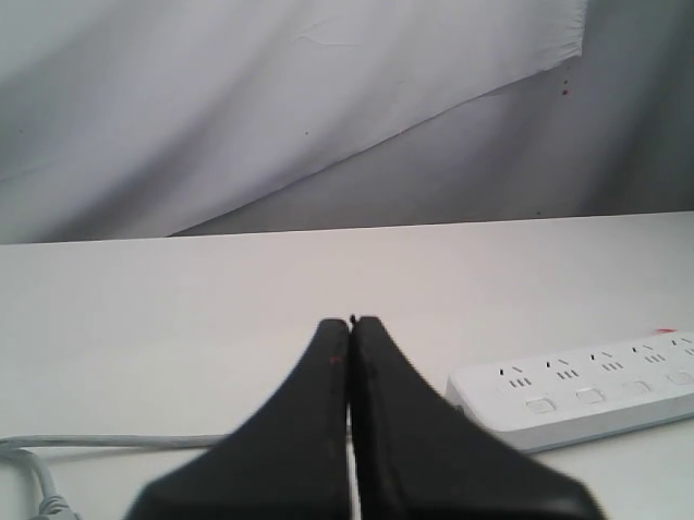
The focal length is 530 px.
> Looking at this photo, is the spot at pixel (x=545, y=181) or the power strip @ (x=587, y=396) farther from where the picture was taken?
The spot at pixel (x=545, y=181).
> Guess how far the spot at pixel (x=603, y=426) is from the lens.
38.3 centimeters.
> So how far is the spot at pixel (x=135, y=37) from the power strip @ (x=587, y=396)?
68.7 centimeters.
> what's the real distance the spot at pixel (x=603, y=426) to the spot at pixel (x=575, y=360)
5.8 centimeters.
